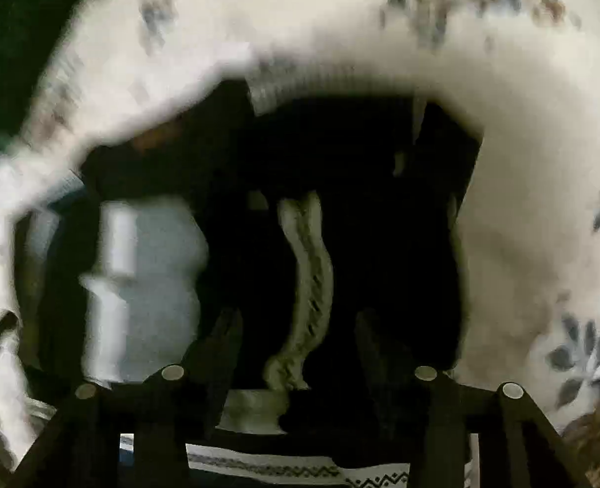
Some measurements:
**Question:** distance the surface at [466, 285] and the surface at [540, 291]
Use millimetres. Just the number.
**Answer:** 48

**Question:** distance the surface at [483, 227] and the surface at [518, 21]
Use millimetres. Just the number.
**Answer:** 167

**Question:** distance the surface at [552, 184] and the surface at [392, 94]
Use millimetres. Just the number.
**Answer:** 109

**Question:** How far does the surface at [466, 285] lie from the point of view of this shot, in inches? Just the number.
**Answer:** 5.3

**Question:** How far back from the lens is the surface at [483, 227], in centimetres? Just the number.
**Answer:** 13.5

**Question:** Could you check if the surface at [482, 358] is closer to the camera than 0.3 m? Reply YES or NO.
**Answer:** YES

